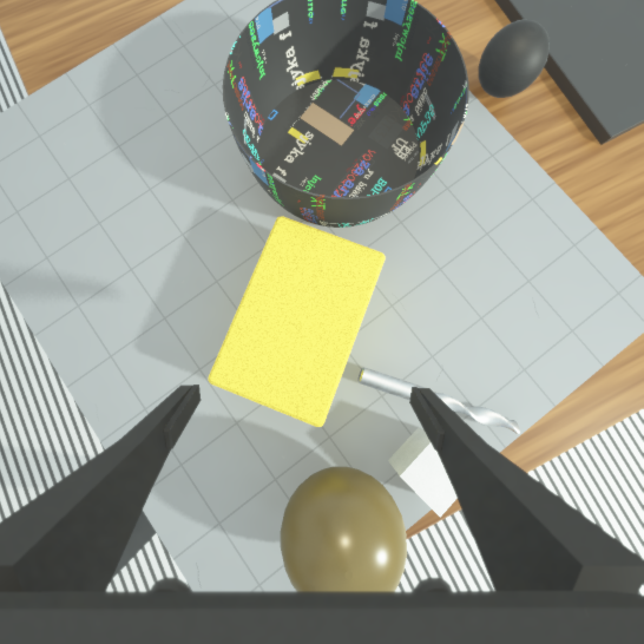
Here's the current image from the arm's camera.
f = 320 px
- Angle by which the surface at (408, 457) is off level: 89 degrees
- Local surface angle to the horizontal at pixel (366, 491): 64 degrees
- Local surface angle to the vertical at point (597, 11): 90 degrees
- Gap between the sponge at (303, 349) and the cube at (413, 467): 5.1 centimetres
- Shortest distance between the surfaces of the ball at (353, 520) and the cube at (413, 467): 1.0 centimetres
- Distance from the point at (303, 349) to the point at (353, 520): 8.8 centimetres
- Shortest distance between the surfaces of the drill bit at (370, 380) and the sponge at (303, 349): 1.3 centimetres
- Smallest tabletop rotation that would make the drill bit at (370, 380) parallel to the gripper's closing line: 18 degrees
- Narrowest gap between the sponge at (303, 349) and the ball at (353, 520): 2.4 centimetres
